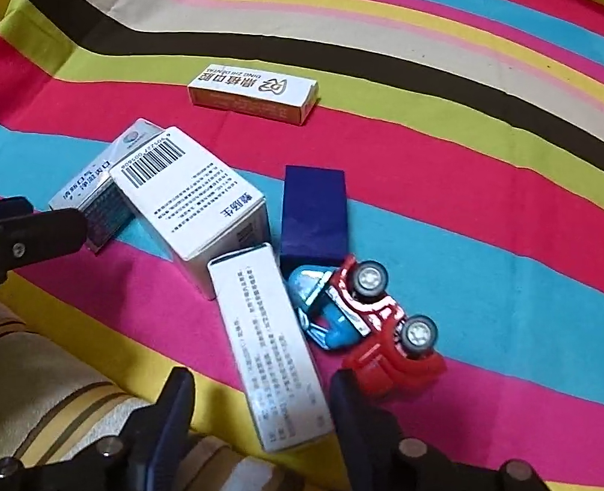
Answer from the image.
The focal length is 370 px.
Estimate the camera's range to point x=28, y=160. Give it in inches.
8.5
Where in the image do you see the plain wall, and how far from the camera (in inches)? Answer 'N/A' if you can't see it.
N/A
Find the distance between point x=527, y=393 and the long white box at pixel x=270, y=348. Give it in inches. Answer 'N/A' if you can't see it.
4.7
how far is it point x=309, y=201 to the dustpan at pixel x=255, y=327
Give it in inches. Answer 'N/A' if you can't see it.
N/A
At which pixel can you see a dark blue block, and how far away, in inches? Answer 'N/A' if you can't see it.
x=315, y=219, 5.9 inches
which is nearer, point x=157, y=193 or point x=39, y=267
point x=157, y=193
